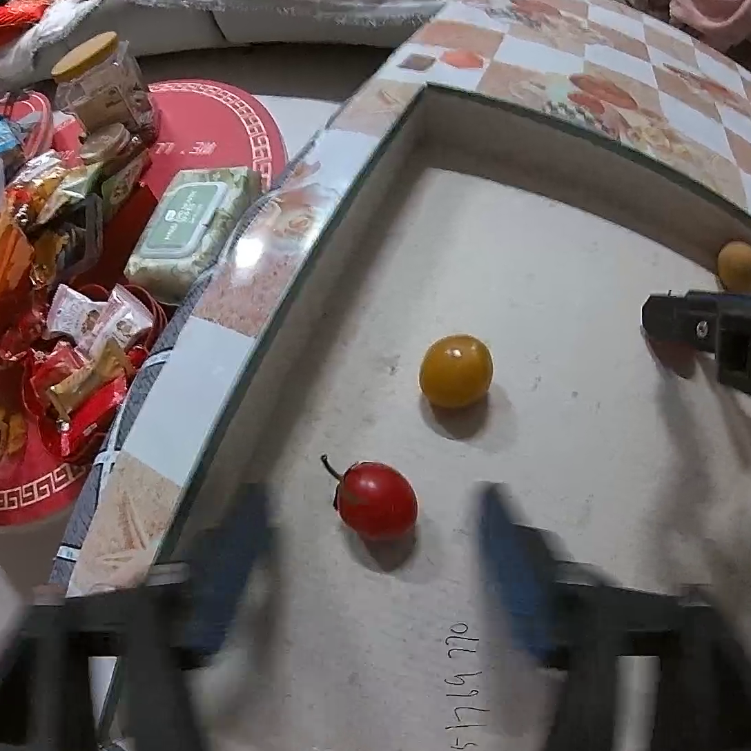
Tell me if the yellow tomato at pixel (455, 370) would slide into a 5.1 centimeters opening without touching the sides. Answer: yes
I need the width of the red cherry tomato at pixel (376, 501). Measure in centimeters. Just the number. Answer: 2.4
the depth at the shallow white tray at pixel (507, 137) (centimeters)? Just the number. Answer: 17.4
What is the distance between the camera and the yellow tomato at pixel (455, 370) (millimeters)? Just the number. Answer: 127
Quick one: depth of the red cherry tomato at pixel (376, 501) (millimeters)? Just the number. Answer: 112
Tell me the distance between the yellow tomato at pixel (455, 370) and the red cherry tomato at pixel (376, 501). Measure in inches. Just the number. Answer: 1.8
